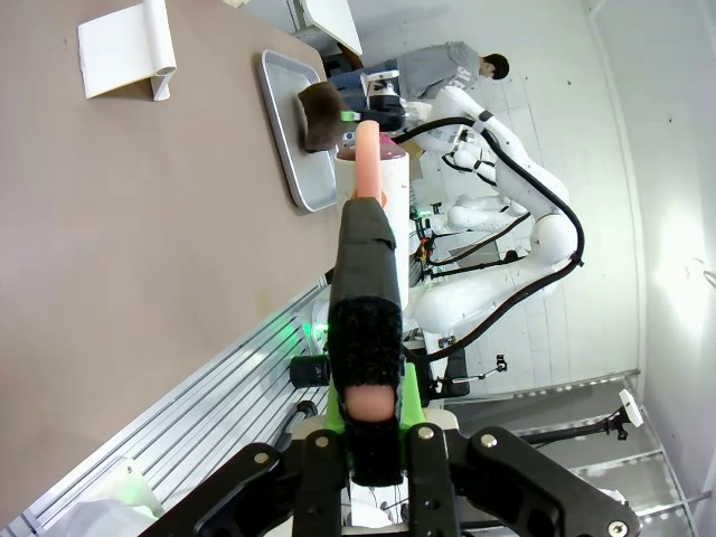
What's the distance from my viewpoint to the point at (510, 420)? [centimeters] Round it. 403 centimeters
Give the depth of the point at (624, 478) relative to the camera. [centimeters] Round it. 263 centimeters
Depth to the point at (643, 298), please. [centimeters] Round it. 346 centimeters
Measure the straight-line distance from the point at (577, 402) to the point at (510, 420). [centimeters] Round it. 80 centimeters
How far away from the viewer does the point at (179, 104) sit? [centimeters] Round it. 49 centimeters
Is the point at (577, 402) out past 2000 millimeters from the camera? Yes
